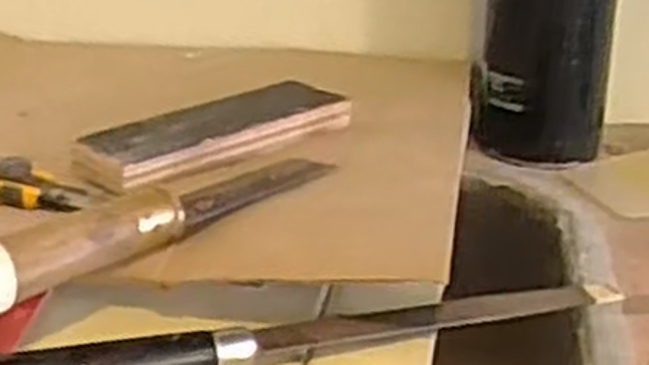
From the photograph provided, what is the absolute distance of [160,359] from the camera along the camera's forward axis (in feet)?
1.579

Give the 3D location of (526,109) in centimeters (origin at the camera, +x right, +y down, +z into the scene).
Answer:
(14.2, -5.2, 80.1)

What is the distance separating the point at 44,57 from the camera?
2.889ft

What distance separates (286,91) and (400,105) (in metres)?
0.096

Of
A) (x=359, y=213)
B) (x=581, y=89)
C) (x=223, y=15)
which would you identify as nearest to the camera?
(x=359, y=213)

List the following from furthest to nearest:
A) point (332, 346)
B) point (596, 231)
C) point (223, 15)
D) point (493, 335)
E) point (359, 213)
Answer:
point (223, 15)
point (493, 335)
point (596, 231)
point (359, 213)
point (332, 346)

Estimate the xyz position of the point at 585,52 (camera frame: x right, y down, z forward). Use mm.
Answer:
(178, -89, 777)

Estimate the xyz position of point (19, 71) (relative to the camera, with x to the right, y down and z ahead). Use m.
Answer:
(-0.240, -0.087, 0.852)

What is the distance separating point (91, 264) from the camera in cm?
51.6

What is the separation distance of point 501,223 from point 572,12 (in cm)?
15.3

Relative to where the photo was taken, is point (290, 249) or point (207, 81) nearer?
point (290, 249)

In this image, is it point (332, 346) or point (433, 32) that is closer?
point (332, 346)

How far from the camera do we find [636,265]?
65.4 centimetres

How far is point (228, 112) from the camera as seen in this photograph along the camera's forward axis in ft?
2.250

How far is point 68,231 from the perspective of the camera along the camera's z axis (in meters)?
0.508

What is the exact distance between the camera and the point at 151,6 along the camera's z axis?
102.2 centimetres

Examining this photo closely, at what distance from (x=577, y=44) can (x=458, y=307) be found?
0.290 m

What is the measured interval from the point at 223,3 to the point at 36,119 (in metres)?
0.323

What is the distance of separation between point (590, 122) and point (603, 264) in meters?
0.165

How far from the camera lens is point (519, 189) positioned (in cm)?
75.5

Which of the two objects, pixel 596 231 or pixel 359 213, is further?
pixel 596 231

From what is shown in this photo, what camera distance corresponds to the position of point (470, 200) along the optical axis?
76.8 cm

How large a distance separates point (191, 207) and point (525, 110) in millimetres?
320
